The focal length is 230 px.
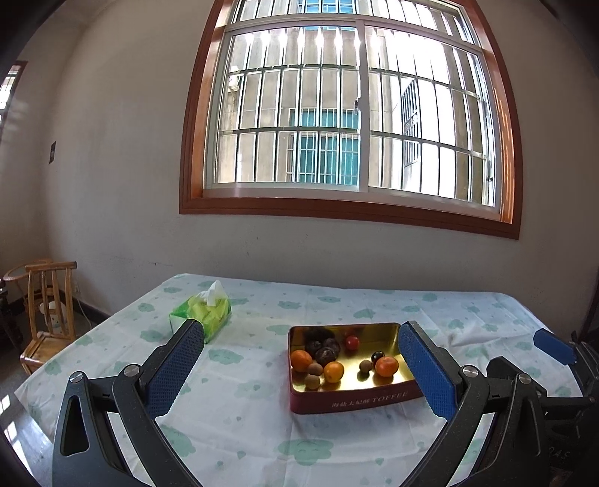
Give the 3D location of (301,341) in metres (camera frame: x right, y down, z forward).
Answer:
(0.001, 0.177, 0.446)

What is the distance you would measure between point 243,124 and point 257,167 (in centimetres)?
24.9

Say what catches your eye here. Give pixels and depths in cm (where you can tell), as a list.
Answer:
- pale wall (124,169): 89.7 cm
- table (337,442): 23.0 cm
- wooden chair (49,318)
- large barred window (356,112)

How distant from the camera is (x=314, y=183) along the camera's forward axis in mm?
945

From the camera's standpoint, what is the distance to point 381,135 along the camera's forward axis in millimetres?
927

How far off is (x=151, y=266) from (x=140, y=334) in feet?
2.359

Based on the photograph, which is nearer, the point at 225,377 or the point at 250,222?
the point at 225,377

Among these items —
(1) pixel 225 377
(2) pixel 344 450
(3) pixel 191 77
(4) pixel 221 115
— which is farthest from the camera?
(4) pixel 221 115

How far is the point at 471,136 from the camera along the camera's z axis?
841mm

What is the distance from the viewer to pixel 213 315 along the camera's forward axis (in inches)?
18.22

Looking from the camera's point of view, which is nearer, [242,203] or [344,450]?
[344,450]

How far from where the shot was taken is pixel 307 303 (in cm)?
65.0

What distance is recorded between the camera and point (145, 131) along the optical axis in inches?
32.98

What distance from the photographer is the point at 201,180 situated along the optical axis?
948mm

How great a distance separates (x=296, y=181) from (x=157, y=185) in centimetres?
65.8

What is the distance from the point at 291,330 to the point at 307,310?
182mm

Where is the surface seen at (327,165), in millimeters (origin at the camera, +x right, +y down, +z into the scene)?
(118, -407, 1002)

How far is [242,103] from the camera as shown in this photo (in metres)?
0.971
